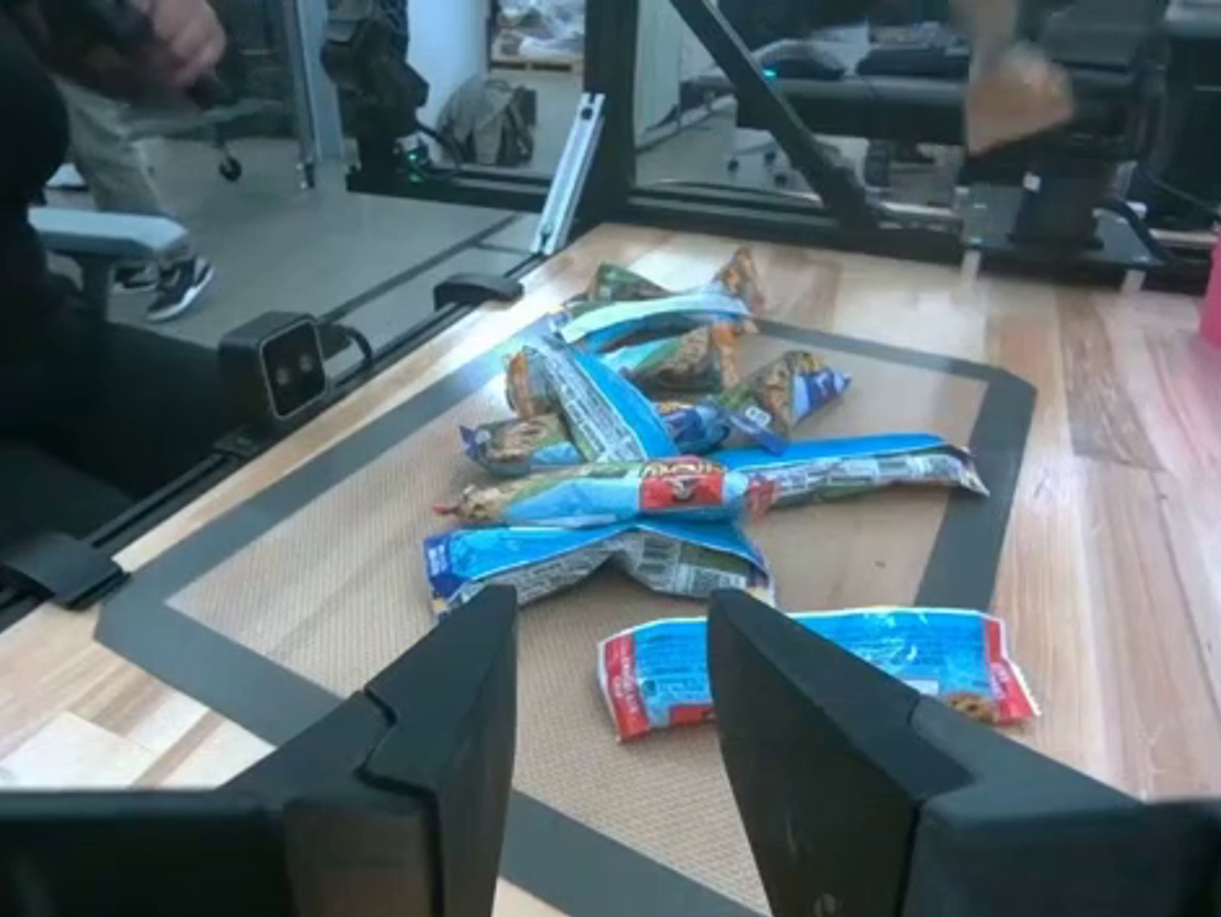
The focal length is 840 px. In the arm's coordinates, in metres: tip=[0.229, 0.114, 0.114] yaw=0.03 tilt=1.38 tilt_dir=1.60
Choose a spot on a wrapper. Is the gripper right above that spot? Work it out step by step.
Wrapper: pixel (692, 559)
Going straight down, the gripper lands: below the image
Error right in the image ≈ 0.049 m
Error up in the image ≈ 0.161 m
Image right, in the arm's axes = (cos(yaw), sin(yaw)) = (cos(0.03), sin(0.03)) = (1.000, 0.030)
Image up, in the arm's axes = (-sin(yaw), cos(yaw)) = (-0.030, 1.000)
Move = error right * image right + error up * image up = 0.049 * (1.000, 0.030) + 0.161 * (-0.030, 1.000) = (0.044, 0.162) m
New position = tip + move = (0.229, 0.114) + (0.044, 0.162) = (0.273, 0.276) m
Length of the move = sqrt(0.044^2 + 0.162^2) = 0.168 m
Lined up (within 0.02 m)? 0.168 >= 0.02, so no
